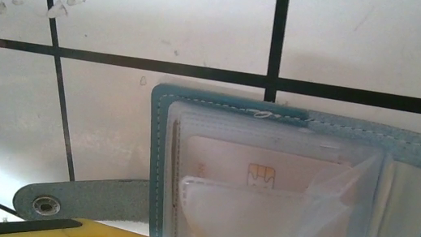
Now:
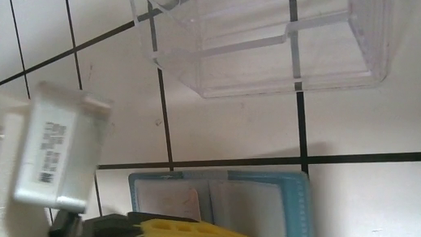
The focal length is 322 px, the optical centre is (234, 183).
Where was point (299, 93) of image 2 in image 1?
out of view
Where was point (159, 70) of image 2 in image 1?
out of view
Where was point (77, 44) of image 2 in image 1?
out of view
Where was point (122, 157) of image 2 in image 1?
[137, 41]
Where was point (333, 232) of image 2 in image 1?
out of view
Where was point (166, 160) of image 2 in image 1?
[261, 70]
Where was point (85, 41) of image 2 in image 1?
out of view
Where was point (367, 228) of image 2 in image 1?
out of view
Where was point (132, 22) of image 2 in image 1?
out of view
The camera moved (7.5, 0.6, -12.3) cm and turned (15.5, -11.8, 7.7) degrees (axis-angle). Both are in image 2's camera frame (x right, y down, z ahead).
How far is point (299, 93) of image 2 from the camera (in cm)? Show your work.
Same point in image 1: out of view, so can't triangulate
Depth by eye ≈ 16.1 cm
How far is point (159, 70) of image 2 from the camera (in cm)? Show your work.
Same point in image 1: out of view, so can't triangulate
Depth by eye ≈ 21.5 cm
